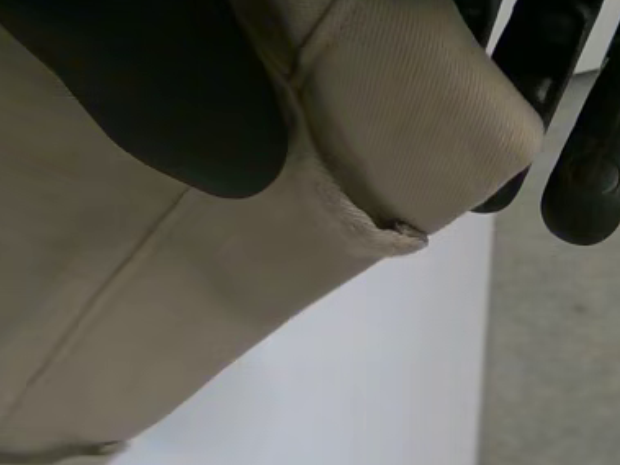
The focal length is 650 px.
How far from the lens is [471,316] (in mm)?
662

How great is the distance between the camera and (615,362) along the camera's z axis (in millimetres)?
594

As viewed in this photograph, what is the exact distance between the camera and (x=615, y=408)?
1.871 feet

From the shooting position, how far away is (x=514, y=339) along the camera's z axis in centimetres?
66.5

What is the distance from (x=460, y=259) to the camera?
2.181ft

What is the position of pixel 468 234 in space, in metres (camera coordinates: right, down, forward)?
(0.174, 0.003, 0.692)

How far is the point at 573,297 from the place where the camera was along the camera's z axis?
659mm

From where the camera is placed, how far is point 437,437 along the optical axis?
0.550 metres

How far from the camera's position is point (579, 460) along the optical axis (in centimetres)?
56.1

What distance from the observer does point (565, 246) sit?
69.9 cm

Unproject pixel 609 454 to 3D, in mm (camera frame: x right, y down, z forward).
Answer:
(268, 199, 550)

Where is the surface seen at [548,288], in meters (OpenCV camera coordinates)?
(0.260, 0.062, 0.679)
